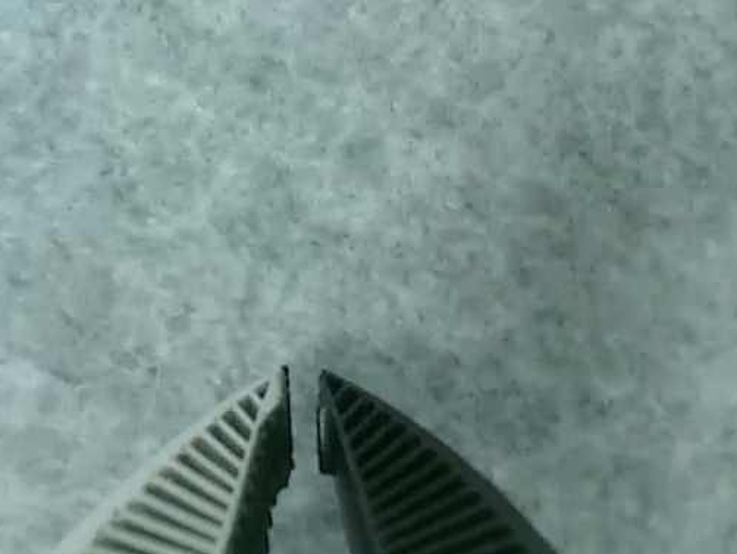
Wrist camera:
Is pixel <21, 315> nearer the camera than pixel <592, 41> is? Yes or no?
Yes.
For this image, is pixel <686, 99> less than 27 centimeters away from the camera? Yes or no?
Yes.
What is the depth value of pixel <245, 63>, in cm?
14.1
